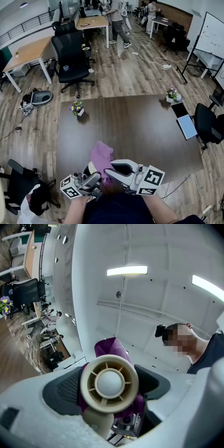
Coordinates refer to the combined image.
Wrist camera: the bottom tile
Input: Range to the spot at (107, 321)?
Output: roughly 131.5 inches
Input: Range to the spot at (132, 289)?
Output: roughly 82.5 inches
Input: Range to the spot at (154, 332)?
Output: roughly 82.7 inches
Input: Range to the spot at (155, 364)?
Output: roughly 94.7 inches
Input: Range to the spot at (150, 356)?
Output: roughly 97.3 inches
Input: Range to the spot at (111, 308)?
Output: roughly 108.6 inches
